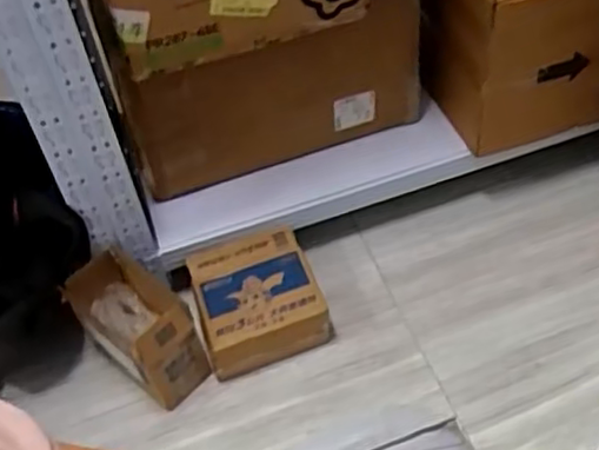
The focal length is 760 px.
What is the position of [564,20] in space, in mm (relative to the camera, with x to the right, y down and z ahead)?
(449, -345, 1226)

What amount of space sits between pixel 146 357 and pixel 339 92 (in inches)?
22.71

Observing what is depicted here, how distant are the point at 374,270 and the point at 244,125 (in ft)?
1.22

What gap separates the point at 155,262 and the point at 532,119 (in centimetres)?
74.1

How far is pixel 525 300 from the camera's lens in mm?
1362

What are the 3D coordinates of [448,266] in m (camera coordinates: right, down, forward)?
(0.285, 0.079, 1.427)

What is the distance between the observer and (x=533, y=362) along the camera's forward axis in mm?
1294

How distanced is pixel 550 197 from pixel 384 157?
0.38 metres

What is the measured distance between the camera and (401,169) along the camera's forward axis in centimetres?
144.1

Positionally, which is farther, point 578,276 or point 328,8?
point 578,276

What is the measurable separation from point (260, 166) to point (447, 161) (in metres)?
0.36

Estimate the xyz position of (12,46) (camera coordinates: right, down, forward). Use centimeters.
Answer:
(-37.8, -23.8, 103.7)

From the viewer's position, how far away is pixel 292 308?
130.0 cm

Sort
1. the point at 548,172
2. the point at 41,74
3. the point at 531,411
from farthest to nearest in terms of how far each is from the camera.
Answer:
the point at 548,172
the point at 531,411
the point at 41,74

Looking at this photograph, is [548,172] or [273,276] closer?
[273,276]

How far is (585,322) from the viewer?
1321 mm

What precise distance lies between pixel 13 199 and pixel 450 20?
0.88 metres

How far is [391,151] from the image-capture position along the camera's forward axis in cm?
148.0

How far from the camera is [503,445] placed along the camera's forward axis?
3.940ft

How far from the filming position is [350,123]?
1451 mm

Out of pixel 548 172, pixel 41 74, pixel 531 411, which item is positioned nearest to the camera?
pixel 41 74

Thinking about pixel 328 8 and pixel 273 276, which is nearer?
pixel 328 8

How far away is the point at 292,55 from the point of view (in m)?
1.37
